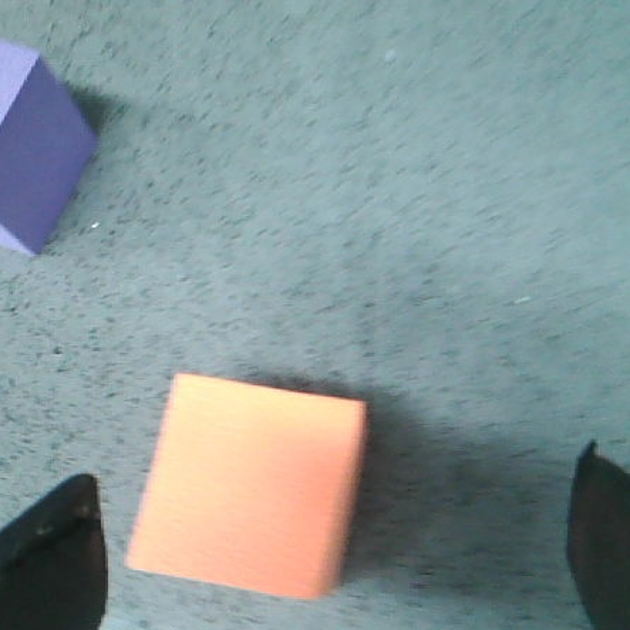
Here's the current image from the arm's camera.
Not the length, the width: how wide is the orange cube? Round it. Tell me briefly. 0.06m or so.
